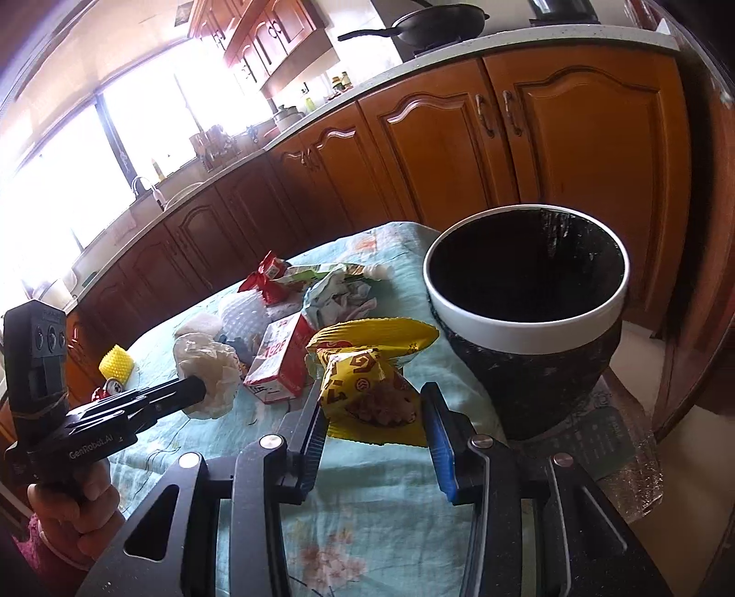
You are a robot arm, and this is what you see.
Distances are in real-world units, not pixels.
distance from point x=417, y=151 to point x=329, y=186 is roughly 0.57 m
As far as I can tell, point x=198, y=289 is 1.37 m from the camera.
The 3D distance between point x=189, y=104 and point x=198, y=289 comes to 1.49 m.
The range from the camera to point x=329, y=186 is 1.19 m.
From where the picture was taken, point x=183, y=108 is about 1.32 m away.
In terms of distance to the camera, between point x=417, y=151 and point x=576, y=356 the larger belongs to point x=417, y=151.
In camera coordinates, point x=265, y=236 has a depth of 1.53 m.
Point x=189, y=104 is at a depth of 1.33 m.
